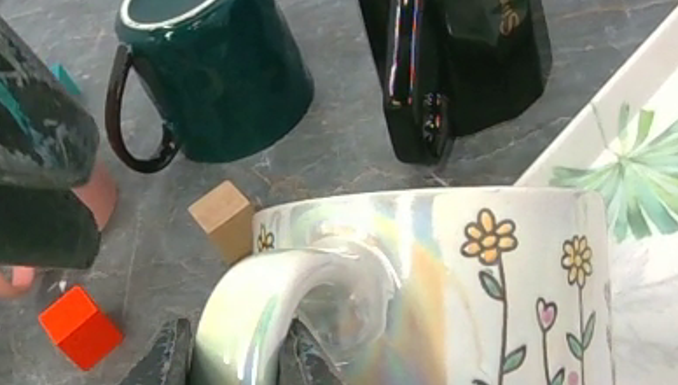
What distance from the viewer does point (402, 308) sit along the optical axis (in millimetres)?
155

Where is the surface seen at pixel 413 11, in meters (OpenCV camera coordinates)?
(0.029, -0.074, 0.326)

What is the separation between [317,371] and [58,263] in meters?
0.087

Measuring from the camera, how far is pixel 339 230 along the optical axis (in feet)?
0.533

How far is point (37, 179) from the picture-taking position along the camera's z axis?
0.123 metres

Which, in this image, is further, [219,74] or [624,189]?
[219,74]

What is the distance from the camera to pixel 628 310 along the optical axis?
279 mm

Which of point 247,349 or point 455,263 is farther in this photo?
point 455,263

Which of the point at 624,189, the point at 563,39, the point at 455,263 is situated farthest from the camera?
the point at 563,39

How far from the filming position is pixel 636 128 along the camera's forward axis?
13.36 inches

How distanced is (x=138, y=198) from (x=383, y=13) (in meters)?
0.177

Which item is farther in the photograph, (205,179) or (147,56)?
(205,179)

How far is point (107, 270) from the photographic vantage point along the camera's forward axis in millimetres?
390

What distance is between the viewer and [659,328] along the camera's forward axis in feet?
0.890

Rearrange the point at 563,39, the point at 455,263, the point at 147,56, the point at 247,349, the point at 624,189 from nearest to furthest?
the point at 247,349
the point at 455,263
the point at 624,189
the point at 147,56
the point at 563,39

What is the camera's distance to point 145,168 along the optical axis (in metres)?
0.407

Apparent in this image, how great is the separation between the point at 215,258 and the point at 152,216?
0.198 feet

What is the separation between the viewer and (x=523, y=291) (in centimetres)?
16.0

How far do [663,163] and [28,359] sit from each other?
0.997 ft

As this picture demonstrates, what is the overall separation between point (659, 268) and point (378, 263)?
0.170 meters

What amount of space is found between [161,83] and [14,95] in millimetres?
269

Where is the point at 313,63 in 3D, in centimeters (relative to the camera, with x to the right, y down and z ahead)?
(-1.7, -7.6, 45.8)

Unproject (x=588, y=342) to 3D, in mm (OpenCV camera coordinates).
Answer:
(53, 33, 169)
